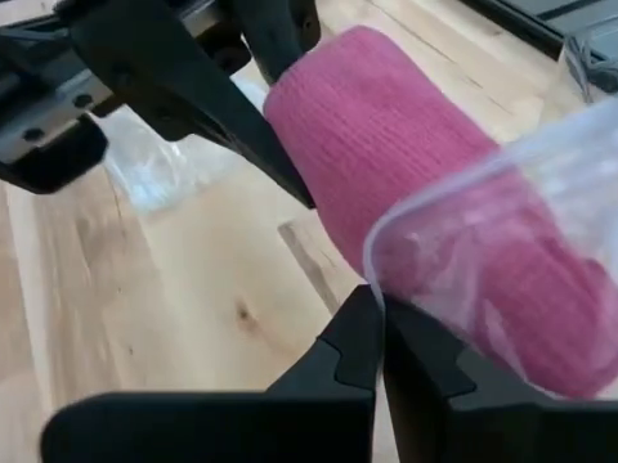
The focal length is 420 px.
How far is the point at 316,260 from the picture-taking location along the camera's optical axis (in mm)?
299

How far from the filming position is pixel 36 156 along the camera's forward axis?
16.1cm

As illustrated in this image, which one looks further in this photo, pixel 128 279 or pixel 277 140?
pixel 128 279

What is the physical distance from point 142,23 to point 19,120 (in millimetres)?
58

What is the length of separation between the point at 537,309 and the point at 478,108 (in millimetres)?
344

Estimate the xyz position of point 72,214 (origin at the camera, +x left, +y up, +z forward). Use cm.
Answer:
(18.6, 1.4, 34.1)

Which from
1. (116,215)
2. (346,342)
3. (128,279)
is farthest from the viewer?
(116,215)

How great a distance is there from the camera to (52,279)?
30.6 cm

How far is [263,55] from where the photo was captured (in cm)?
12.4

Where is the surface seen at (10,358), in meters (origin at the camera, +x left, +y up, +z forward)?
(0.187, -0.080, 0.274)

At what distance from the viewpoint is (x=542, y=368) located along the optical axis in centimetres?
8.8

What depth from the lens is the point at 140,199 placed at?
345mm

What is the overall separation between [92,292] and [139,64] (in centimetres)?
22.3

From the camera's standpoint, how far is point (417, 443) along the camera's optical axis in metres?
0.071

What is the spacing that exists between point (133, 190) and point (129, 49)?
250 mm

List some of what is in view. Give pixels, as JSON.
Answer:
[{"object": "clear wrapper", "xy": [596, 167]}]

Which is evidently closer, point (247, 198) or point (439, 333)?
point (439, 333)

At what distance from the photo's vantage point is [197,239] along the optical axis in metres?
0.318
